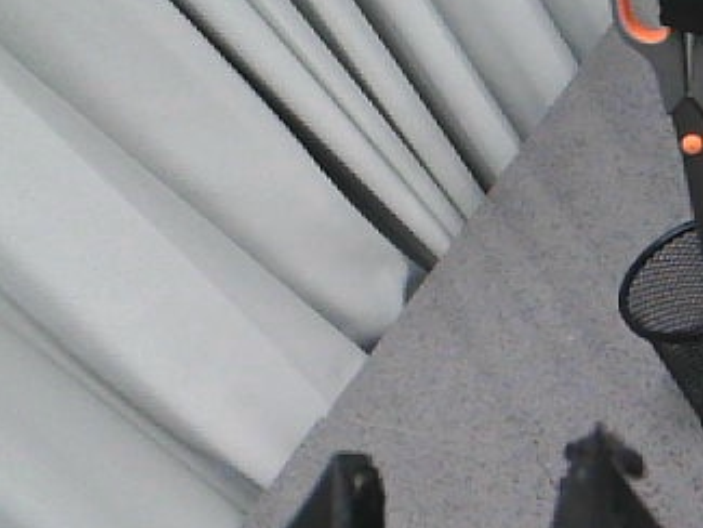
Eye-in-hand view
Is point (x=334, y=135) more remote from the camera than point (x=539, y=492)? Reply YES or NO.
YES.
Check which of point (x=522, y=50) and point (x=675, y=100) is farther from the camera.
point (x=522, y=50)
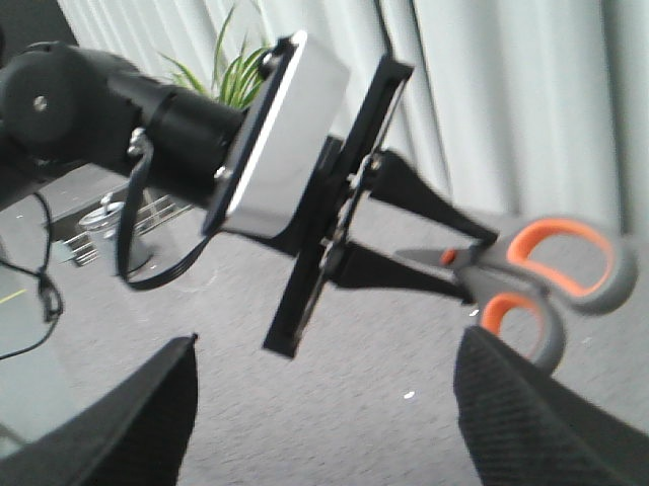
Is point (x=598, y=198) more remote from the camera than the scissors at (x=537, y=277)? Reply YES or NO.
YES.
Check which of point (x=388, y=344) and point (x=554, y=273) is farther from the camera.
point (x=388, y=344)
